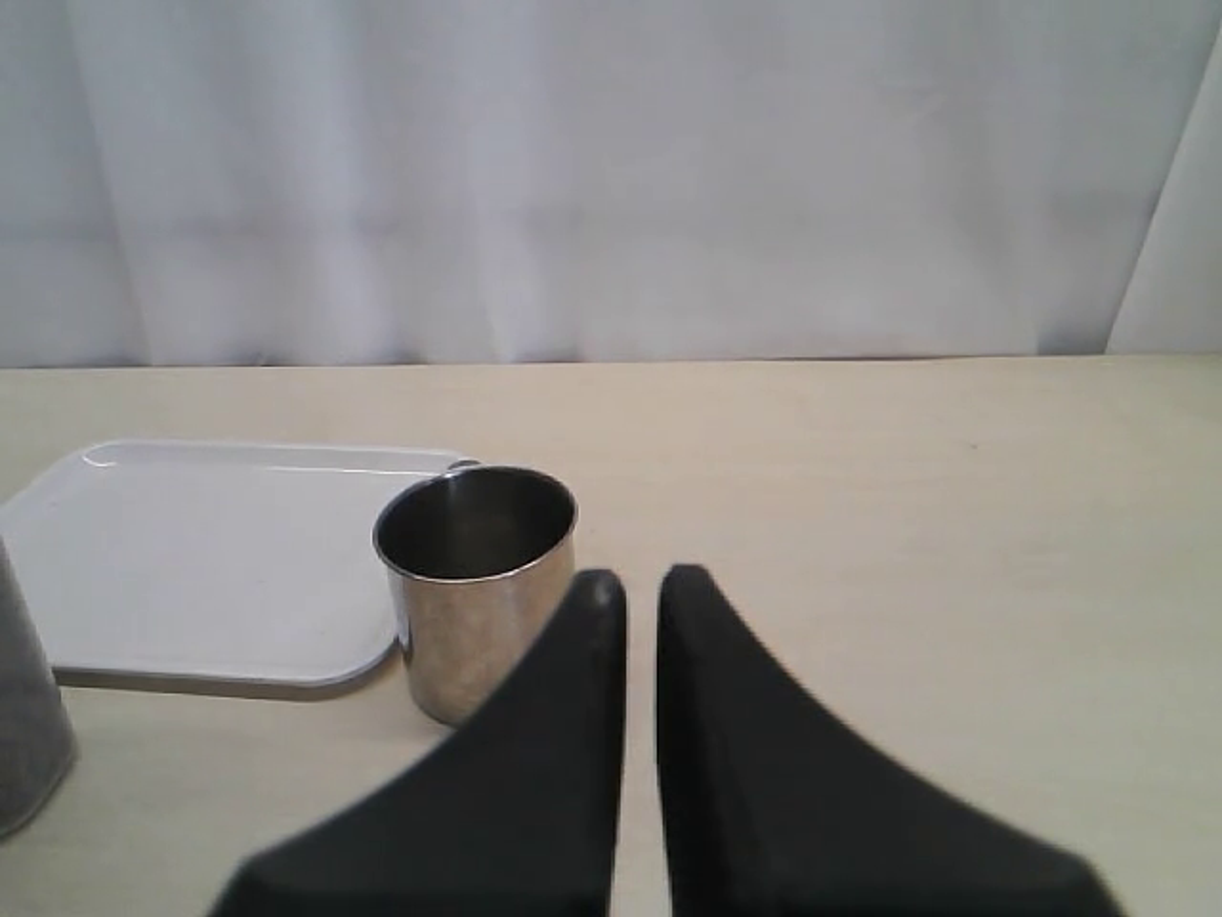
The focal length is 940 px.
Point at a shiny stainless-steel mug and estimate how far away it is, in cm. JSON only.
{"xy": [472, 543], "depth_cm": 43.0}
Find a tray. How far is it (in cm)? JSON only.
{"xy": [214, 568], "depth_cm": 49.6}
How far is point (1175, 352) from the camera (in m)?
0.703
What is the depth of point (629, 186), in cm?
65.3
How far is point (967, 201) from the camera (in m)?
0.652
